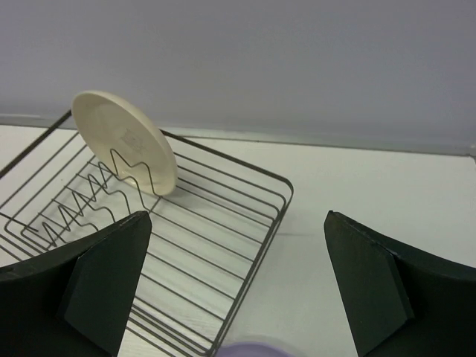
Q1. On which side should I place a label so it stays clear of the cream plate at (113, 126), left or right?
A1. right

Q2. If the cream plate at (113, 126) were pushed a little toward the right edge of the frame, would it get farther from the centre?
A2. no

